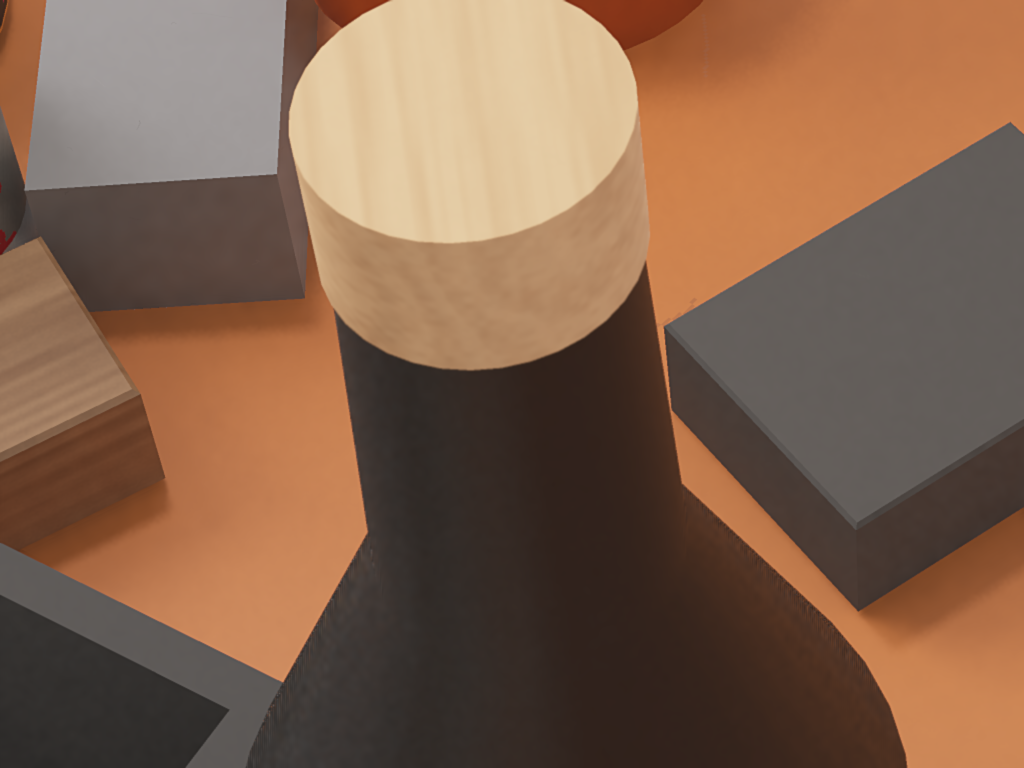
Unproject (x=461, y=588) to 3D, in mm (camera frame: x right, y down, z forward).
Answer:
(-5, 19, 319)

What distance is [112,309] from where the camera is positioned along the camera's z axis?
26.52 inches

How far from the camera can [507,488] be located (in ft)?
1.002

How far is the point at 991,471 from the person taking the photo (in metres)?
0.606

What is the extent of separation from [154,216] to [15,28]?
0.311 feet

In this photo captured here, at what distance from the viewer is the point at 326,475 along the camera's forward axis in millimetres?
643

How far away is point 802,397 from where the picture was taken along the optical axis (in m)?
0.610

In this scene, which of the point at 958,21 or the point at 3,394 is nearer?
the point at 3,394

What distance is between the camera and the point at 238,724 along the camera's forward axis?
1.709 ft

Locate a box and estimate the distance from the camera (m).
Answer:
[876,374], 0.611 m

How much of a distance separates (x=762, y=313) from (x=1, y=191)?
153 millimetres

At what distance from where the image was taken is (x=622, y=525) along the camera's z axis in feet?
1.037

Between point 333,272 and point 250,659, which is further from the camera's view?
point 250,659

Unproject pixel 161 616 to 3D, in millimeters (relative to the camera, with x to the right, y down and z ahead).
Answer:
(-65, 43, 627)

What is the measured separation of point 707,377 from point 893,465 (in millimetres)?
40

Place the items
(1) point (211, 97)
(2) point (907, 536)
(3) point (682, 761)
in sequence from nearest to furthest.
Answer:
1. (3) point (682, 761)
2. (2) point (907, 536)
3. (1) point (211, 97)

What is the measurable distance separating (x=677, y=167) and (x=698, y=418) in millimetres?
71

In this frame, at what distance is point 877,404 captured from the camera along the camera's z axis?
0.607 metres
